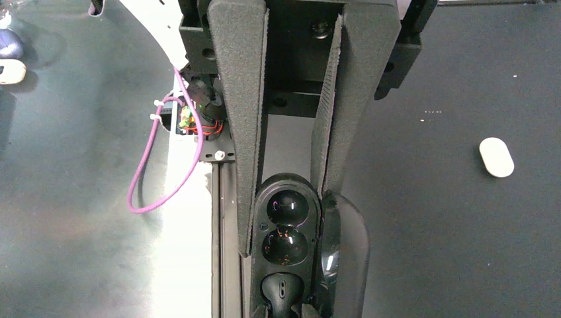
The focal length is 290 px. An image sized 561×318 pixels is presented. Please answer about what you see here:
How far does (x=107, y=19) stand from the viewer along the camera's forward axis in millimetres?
578

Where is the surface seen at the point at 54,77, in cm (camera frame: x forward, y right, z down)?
(52.0, -40.9, -15.0)

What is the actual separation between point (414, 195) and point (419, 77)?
240 mm

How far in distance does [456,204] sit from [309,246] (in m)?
0.44

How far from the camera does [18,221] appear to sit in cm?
42.2

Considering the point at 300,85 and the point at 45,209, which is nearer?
the point at 300,85

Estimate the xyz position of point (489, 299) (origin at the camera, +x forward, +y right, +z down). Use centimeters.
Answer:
(40.0, 30.0, 19.7)

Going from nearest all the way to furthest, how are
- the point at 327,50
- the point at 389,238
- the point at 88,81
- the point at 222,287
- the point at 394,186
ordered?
the point at 327,50, the point at 222,287, the point at 389,238, the point at 394,186, the point at 88,81

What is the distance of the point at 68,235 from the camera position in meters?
0.42

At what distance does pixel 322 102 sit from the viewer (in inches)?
4.46

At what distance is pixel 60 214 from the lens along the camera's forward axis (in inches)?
16.80

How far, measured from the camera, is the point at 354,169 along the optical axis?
46.9 centimetres

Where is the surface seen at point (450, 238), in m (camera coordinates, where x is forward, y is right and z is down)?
(0.430, 0.262, 0.119)

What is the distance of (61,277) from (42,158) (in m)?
0.20

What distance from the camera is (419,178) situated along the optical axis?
0.47 m

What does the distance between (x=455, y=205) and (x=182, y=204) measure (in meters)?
0.43

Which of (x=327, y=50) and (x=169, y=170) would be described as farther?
(x=169, y=170)

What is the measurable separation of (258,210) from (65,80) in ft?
1.92

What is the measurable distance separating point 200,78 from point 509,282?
20.58 inches

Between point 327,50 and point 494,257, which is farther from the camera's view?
point 494,257

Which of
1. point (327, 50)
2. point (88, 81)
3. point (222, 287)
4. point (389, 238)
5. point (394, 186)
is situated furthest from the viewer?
point (88, 81)

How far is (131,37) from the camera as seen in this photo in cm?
56.1

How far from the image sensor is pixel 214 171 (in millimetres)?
461
